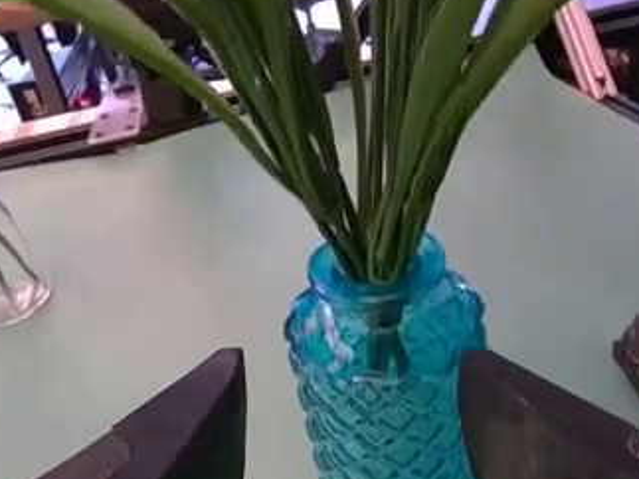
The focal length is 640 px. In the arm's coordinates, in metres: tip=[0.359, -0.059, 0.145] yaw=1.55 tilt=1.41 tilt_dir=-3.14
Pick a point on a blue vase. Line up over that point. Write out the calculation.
Blue vase: at (380, 339)
Where the gripper would land: below the picture
Gap right in the picture ≈ 0.006 m
Gap up in the picture ≈ 0.026 m
Picture right, in the arm's axes = (cos(yaw), sin(yaw)) = (cos(1.55), sin(1.55)) = (0.021, 1.000)
Picture up, in the arm's axes = (-sin(yaw), cos(yaw)) = (-1.000, 0.021)
Move = gap right × picture right + gap up × picture up = 0.006 × (0.021, 1.000) + 0.026 × (-1.000, 0.021) = (-0.026, 0.007) m
New position = tip + move = (0.359, -0.059) + (-0.026, 0.007) = (0.333, -0.052) m
Length of the move = √((-0.026)² + 0.007²) = 0.027 m
Already lined up (within 0.02 m)? 0.027 ≥ 0.02, so no
